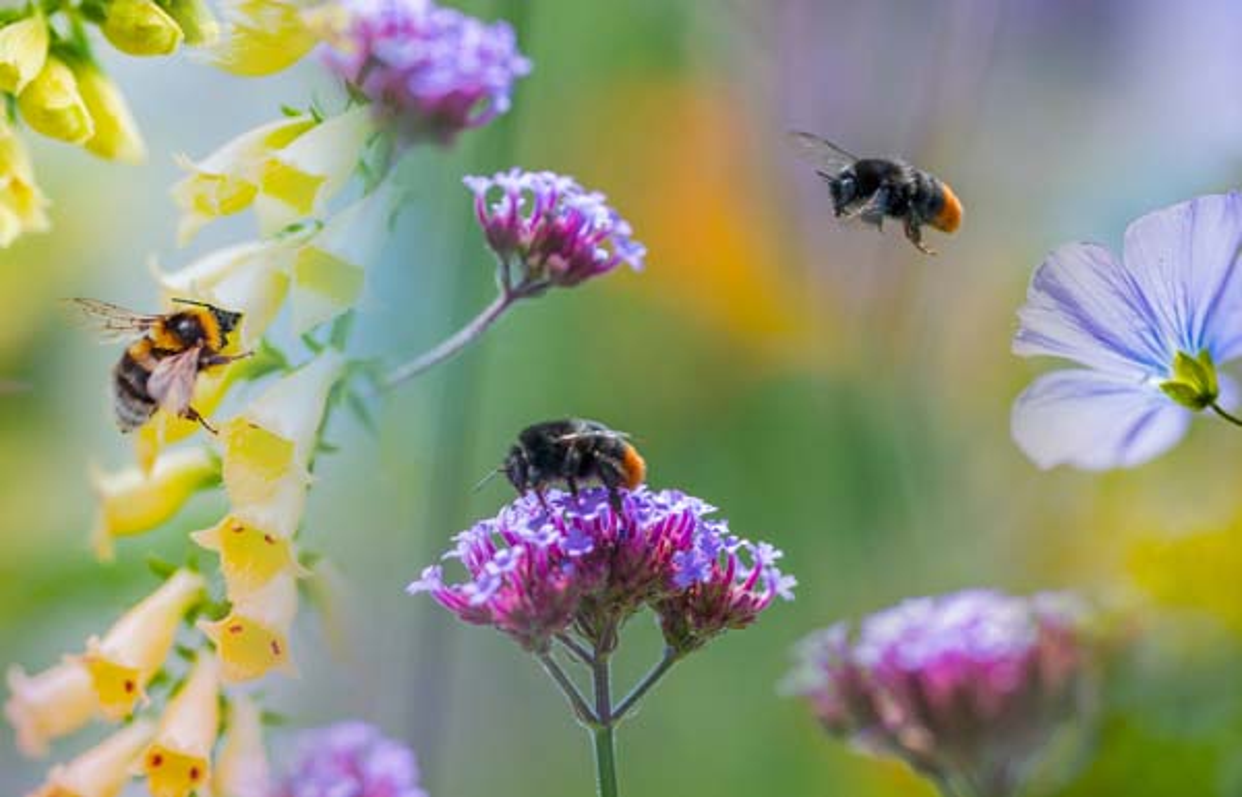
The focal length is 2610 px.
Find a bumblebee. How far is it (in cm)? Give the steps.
Location: (880, 189)
Edge pixels: (789, 139), (959, 224)
Span in pixels = √((959 − 789)² + (224 − 139)²) = 190 px
Actual span ≈ 2.2 cm
Distance = focal length × actual span / span in pixels = 2610 × 2.2 / 190 = 30.2 cm
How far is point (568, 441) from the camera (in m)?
0.267
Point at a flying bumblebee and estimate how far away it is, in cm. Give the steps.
Location: (160, 357)
Edge pixels: (112, 373), (241, 319)
Span in pixels = √((241 − 112)² + (373 − 319)²) = 140 px
Actual span ≈ 1.5 cm
Distance = focal length × actual span / span in pixels = 2610 × 1.5 / 140 = 28.0 cm
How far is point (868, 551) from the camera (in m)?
0.378
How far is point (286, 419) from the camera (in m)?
0.284
